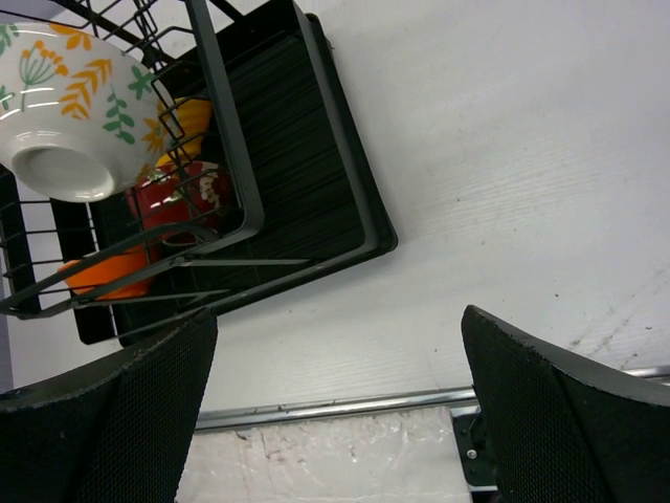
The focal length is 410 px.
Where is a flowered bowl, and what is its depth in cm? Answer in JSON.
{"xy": [82, 130], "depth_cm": 21.8}
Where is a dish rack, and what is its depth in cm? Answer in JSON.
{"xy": [306, 219], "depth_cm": 47.9}
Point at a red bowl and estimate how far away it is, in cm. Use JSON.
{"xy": [159, 196], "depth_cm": 40.9}
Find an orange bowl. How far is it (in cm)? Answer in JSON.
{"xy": [124, 264], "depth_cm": 46.1}
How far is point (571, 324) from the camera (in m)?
0.397
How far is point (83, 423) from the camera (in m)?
0.072
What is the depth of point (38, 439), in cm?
6.1
